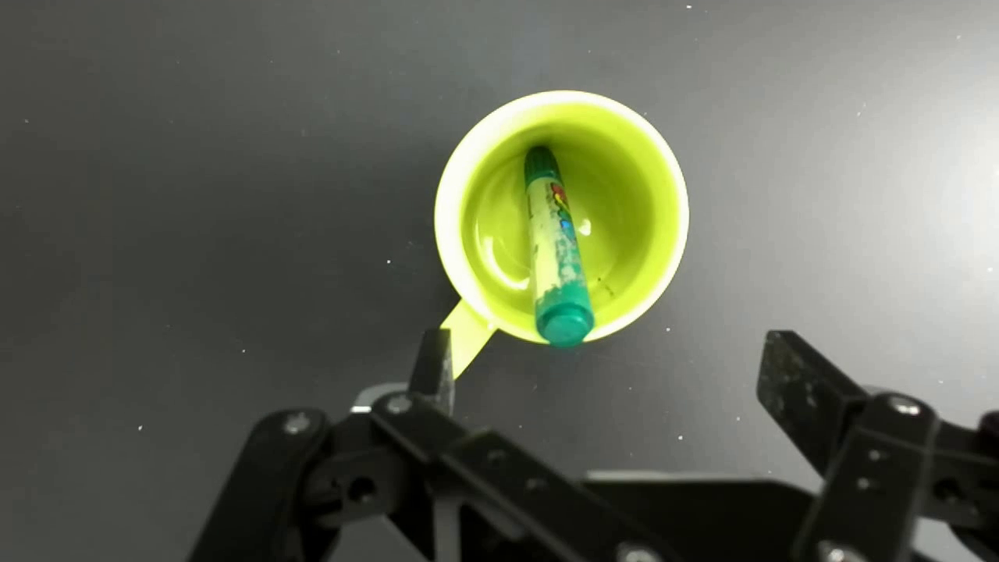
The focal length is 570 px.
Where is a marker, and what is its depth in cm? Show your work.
Location: (555, 234)
Endpoints: (530, 249), (577, 243)
Span in pixels = √((577 - 530)² + (249 - 243)²) = 47 px
Physical span ≈ 1.7 cm
Distance = focal length · physical span / span in pixels = 570 · 1.7 / 47 = 20.6 cm
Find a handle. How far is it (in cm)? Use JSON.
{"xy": [471, 332], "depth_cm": 21.0}
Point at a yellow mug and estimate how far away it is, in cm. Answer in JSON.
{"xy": [639, 203], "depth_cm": 22.6}
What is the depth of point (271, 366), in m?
0.299
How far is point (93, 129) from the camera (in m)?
0.293
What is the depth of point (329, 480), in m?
0.107
